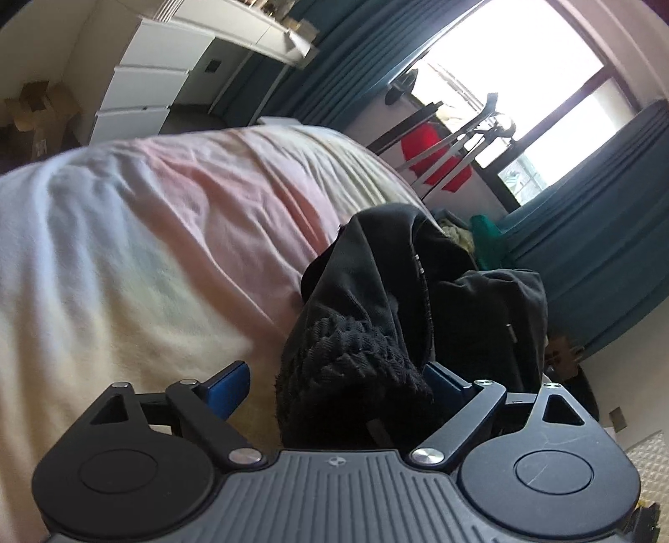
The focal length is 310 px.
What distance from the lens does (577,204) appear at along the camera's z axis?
4.623 feet

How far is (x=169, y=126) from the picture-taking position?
4.310 ft

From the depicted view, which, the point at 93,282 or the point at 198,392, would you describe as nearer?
the point at 198,392

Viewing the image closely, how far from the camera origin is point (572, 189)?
1.389 m

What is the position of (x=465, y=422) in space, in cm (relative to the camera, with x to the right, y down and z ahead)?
(3.3, 3.4, 7.3)

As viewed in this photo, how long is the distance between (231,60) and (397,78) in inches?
39.17

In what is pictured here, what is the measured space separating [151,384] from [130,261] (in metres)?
0.080

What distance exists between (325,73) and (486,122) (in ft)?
3.274

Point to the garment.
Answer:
(418, 293)

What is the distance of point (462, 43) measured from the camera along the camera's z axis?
4.518 feet

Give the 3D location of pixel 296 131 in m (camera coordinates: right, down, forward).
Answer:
(-0.078, -0.298, 0.515)

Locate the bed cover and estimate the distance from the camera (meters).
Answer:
(146, 251), 0.175 meters

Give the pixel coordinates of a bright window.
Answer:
[523,63]

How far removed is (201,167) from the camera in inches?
10.22

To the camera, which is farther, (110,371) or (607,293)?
(607,293)

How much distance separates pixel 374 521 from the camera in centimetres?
4.2

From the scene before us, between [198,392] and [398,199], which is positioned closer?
[198,392]

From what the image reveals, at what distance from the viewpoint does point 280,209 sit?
0.299 m

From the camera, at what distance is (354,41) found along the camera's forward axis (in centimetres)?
136.9

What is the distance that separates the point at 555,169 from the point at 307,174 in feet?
6.449
